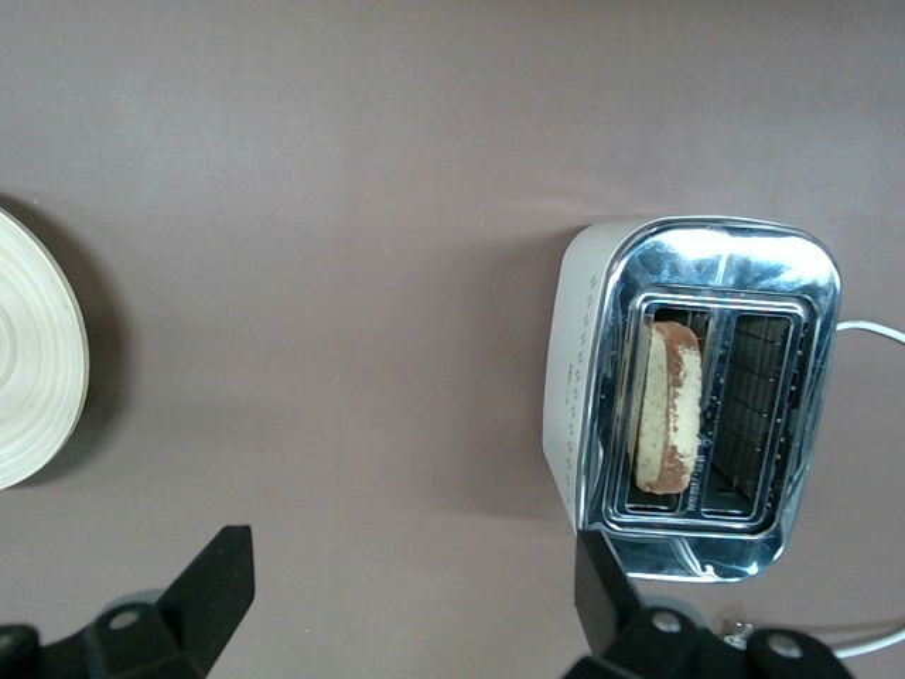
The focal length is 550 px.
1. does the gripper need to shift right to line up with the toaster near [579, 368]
yes
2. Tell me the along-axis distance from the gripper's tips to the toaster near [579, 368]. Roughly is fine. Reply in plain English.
Along the tool axis, the toaster near [579, 368] sits beyond the tool tip by 0.22 m.
